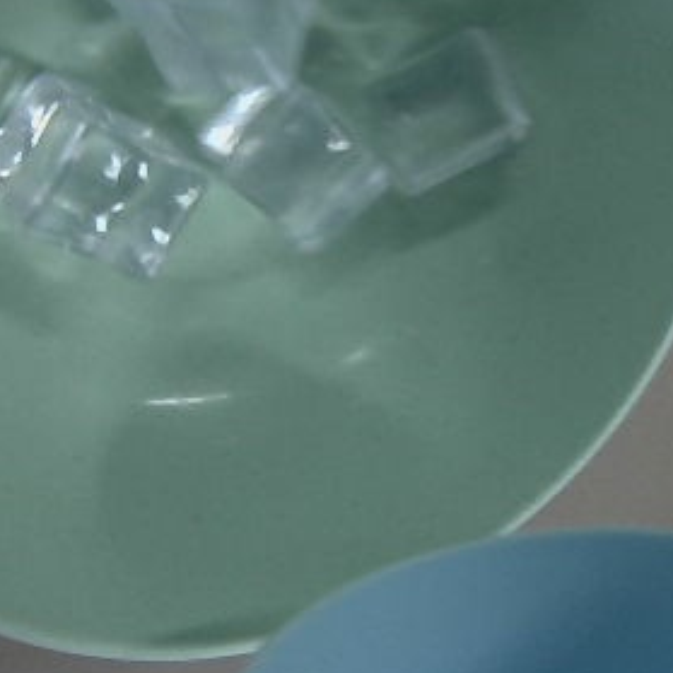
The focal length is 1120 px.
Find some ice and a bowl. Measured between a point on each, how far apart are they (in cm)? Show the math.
Ice: at (75, 170), depth ≈ 17.6 cm
Bowl: at (102, 461), depth ≈ 19.3 cm
Offset across the image ≈ 4.8 cm
Depth offset = 19.3 - 17.6 = 1.7 cm
Distance = √(offset across the image² + depth offset²) = √(4.8² + 1.7²) = 5.1 cm
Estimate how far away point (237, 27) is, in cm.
17.6
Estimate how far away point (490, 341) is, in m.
0.22
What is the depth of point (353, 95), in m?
0.20
